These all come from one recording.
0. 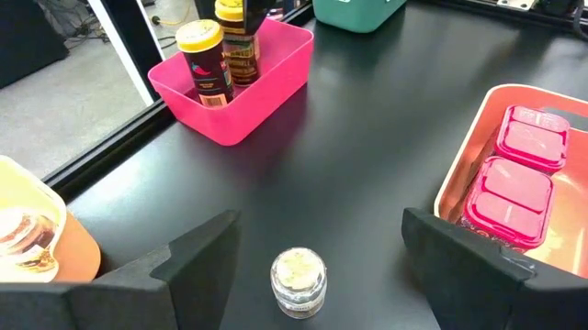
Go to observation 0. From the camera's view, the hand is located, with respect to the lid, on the right.
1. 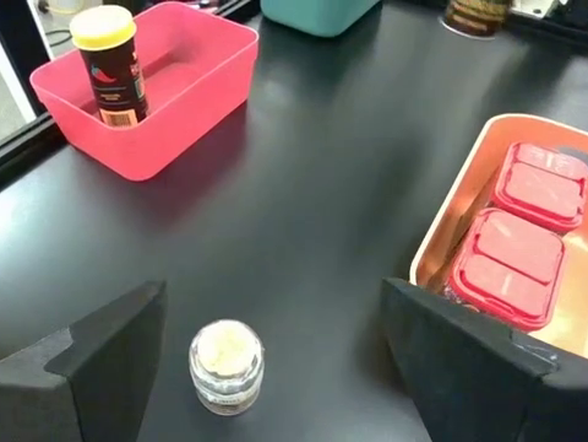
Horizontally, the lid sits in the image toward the right.
